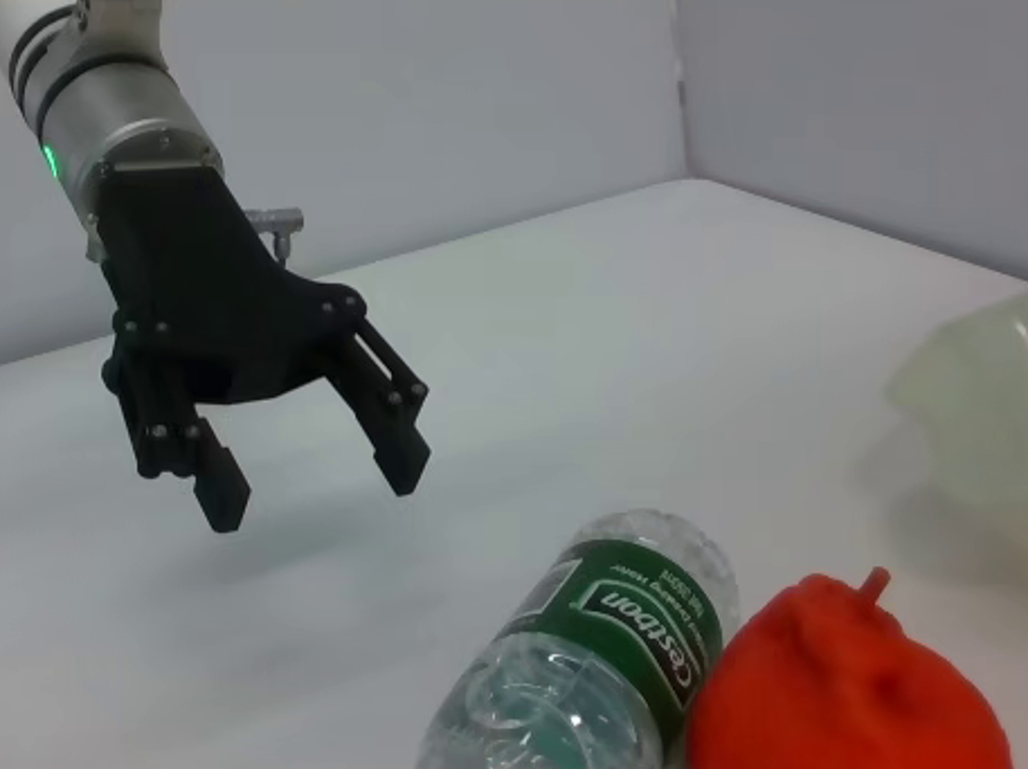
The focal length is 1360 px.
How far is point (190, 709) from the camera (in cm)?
49.6
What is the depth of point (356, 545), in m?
0.589
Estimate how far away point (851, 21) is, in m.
0.800
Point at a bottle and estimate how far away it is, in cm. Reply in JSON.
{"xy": [547, 743], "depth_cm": 36.0}
